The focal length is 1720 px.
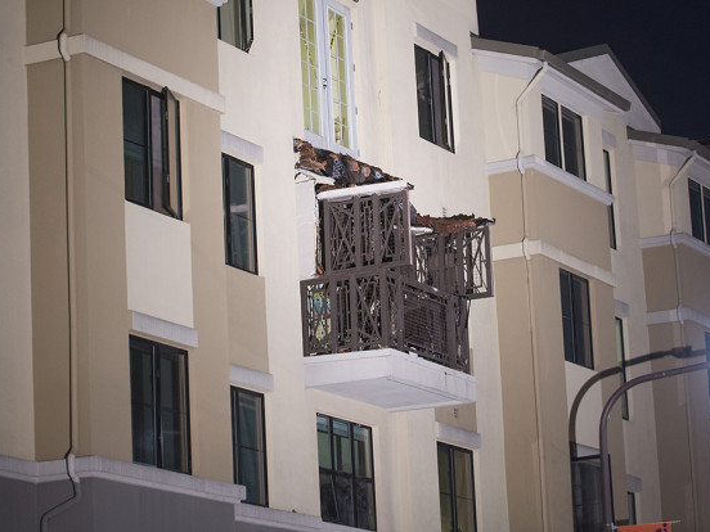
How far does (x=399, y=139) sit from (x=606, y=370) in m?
7.50

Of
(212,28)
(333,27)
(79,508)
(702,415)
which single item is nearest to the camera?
(79,508)

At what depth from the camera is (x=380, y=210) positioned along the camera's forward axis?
25.5 meters

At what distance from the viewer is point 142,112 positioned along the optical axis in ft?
71.5

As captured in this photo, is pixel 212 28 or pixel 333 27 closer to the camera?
pixel 212 28

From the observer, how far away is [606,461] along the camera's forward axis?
2830 centimetres

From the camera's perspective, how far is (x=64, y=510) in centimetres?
1924

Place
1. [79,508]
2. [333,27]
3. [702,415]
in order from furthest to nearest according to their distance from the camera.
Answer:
[702,415]
[333,27]
[79,508]

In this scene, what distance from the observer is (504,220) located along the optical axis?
104 ft

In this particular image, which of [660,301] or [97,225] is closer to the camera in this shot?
[97,225]

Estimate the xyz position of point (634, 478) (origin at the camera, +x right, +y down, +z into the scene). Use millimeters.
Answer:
(5691, 4332, 34937)

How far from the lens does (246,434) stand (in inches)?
941

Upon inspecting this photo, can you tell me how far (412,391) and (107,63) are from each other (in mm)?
7583

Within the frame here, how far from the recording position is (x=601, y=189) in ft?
112

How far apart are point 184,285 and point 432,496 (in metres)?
7.74

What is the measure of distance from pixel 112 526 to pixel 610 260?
17.2 meters

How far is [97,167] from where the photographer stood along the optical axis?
20516mm

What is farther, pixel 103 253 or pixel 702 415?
pixel 702 415

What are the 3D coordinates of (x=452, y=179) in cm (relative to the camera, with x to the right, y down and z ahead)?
(173, -155, 3064)

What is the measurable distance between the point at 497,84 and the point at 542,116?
1169 millimetres

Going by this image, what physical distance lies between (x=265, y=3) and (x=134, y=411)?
7.88 m

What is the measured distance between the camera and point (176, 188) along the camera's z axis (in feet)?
72.8

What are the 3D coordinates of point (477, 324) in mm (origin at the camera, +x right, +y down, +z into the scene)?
(2162, 1030, 30285)
